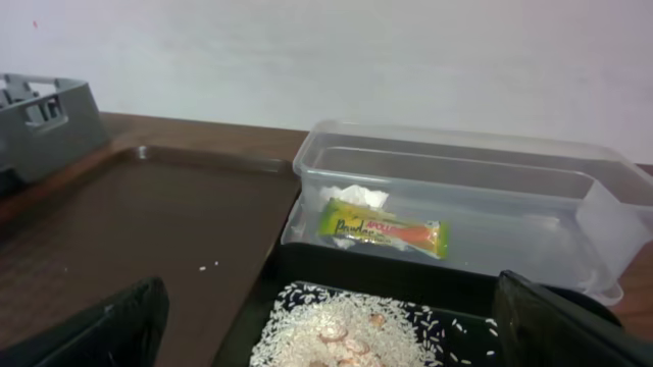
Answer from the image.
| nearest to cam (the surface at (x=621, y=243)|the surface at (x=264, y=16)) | surface at (x=621, y=243) |
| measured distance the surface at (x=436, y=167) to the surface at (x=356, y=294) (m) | 0.182 |
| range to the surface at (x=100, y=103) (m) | 0.686 |
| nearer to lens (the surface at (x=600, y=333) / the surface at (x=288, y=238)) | surface at (x=600, y=333) |
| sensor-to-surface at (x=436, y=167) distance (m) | 0.390 |
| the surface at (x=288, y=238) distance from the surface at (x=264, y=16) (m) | 0.385 |
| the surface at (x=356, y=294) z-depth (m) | 0.298 |
